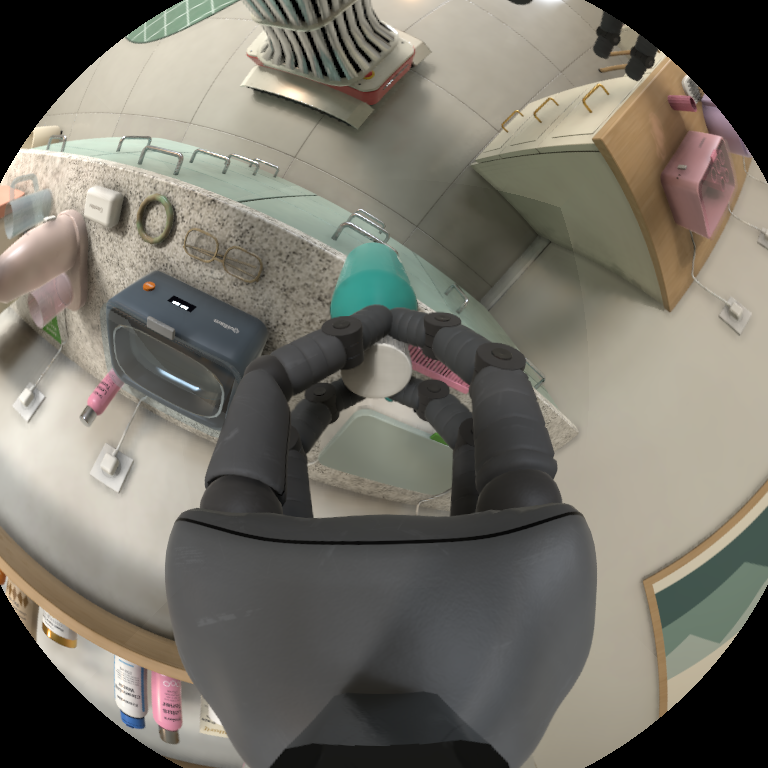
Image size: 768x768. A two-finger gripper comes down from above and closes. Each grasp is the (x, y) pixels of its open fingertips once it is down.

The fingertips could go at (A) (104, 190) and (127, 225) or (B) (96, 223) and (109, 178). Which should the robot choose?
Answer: B

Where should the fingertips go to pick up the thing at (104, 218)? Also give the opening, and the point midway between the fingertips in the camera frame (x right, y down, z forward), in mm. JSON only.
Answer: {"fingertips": [[100, 181], [113, 229]], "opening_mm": 90, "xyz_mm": [-404, -260, 152]}

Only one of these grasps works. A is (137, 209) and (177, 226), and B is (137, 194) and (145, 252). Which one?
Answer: A

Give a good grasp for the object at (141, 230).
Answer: [[154, 187], [160, 248]]

